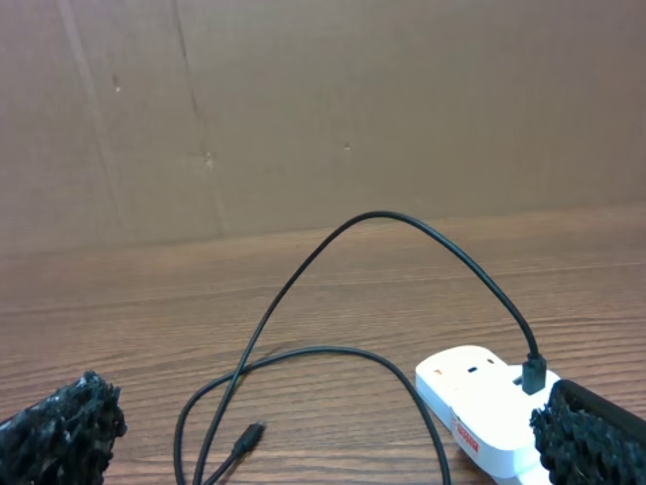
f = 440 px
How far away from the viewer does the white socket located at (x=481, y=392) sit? 26.1 centimetres.
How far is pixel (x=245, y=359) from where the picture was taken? 38.4 centimetres.
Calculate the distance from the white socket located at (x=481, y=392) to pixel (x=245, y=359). 20.5 centimetres.
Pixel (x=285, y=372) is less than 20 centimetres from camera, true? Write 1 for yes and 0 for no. 0
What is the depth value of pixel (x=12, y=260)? 66.9 centimetres.
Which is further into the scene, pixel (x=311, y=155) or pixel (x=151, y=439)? Pixel (x=311, y=155).
